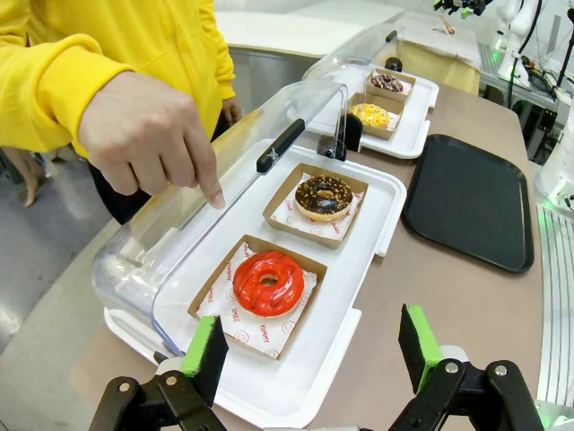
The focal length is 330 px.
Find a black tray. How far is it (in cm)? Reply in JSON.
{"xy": [467, 199], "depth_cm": 56.7}
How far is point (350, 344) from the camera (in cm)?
38.9
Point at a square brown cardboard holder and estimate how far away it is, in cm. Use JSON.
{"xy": [357, 186], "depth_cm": 55.3}
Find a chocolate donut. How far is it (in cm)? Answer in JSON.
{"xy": [324, 197], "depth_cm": 51.4}
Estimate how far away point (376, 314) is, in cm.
41.7
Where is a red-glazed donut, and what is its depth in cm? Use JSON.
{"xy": [262, 300], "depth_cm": 38.8}
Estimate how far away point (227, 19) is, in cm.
150.5
